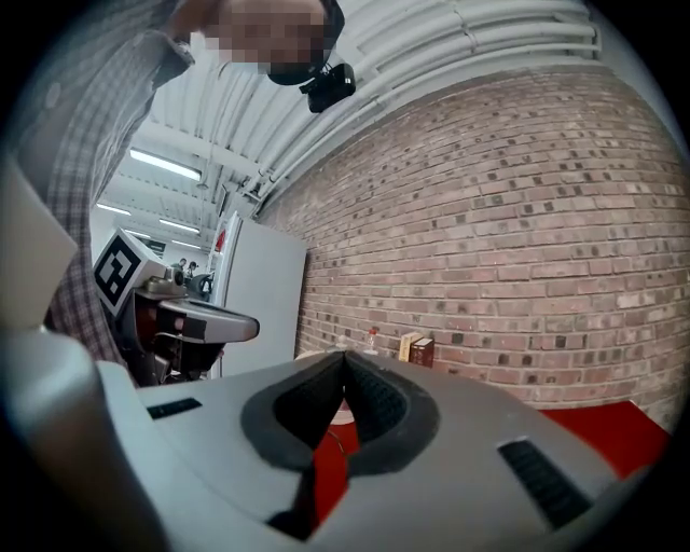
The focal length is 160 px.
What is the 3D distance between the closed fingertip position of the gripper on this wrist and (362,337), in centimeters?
74.1

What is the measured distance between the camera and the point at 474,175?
0.529 m

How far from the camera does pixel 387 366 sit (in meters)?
0.083

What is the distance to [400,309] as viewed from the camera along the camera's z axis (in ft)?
2.244

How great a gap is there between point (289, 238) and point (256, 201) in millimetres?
1919

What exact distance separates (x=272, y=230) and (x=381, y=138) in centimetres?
100.6

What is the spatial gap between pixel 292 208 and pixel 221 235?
0.935 m

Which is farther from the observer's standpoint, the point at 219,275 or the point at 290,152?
the point at 290,152

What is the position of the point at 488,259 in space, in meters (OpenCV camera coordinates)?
(0.520, -0.048, 0.473)

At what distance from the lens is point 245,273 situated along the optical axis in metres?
0.859

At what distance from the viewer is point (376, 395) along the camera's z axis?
7.0 centimetres

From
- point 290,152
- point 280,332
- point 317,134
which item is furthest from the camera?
point 290,152

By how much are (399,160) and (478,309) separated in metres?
0.884

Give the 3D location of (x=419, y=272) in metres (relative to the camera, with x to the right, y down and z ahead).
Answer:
(0.321, -0.002, 0.654)

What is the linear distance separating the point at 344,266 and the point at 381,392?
2.989 ft

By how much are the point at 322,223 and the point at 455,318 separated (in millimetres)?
1059

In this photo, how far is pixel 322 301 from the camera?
3.443ft

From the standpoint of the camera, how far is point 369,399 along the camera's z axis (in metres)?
0.075

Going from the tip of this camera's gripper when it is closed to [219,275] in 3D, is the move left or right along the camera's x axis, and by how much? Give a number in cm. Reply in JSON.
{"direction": "left", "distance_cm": 67.4}

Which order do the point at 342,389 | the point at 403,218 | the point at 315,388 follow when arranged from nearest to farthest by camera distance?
the point at 315,388 < the point at 342,389 < the point at 403,218

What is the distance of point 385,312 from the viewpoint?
0.732 meters

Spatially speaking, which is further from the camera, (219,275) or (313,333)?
(313,333)

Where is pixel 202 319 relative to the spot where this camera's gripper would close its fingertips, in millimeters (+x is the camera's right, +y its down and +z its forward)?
(-127, -9, 16)

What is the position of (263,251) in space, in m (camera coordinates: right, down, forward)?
(-0.496, -0.130, 0.945)

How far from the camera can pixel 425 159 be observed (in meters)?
0.708

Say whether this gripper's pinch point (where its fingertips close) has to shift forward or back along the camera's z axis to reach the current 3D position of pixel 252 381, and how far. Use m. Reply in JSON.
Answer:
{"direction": "back", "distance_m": 0.049}

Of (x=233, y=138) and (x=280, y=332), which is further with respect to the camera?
(x=233, y=138)
